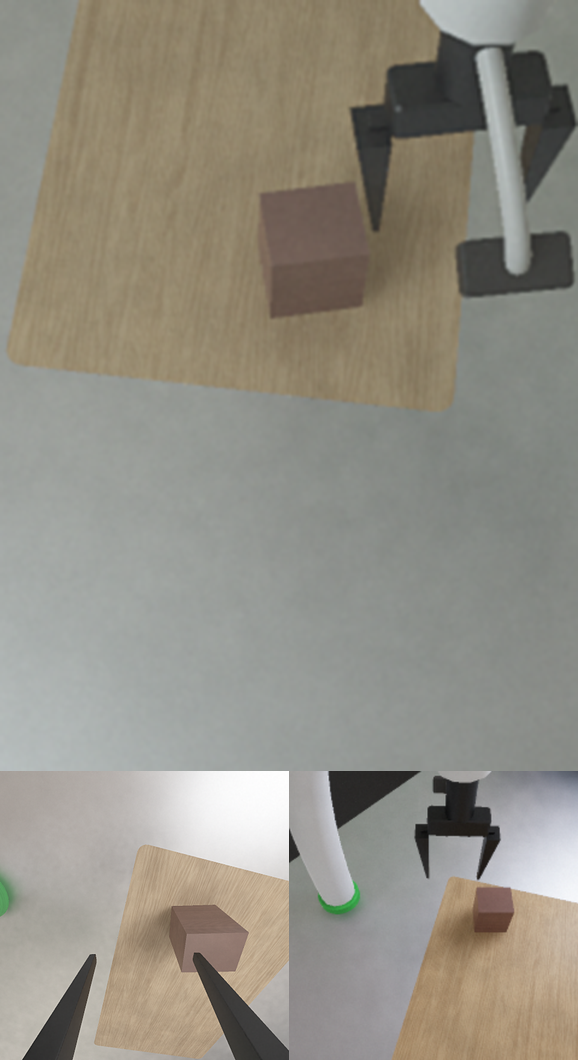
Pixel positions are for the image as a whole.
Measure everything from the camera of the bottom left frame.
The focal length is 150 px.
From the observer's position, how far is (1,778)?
0.540 ft

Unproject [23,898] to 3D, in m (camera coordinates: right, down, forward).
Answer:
(-0.191, -0.027, 0.228)

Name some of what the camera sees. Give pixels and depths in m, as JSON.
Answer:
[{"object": "block", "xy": [206, 937], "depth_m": 0.180}]

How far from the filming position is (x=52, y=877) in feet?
0.713

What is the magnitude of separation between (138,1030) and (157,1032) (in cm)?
4.9

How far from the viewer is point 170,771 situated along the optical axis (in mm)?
175

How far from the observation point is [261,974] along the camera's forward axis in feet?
1.072

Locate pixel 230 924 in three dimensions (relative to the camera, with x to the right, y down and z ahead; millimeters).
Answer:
(103, 10, 197)

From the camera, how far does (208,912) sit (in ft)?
0.742

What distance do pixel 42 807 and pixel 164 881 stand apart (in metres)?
0.182

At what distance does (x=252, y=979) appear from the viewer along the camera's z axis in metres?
0.332

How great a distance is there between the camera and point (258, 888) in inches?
9.62

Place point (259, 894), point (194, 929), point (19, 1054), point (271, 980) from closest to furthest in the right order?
point (194, 929) → point (259, 894) → point (271, 980) → point (19, 1054)

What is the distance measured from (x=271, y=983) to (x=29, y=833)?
1.648 feet

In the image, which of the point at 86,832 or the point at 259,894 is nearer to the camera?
the point at 86,832

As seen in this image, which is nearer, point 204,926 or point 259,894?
point 204,926

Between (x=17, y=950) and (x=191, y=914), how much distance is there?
313mm

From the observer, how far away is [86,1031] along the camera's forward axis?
1.304ft
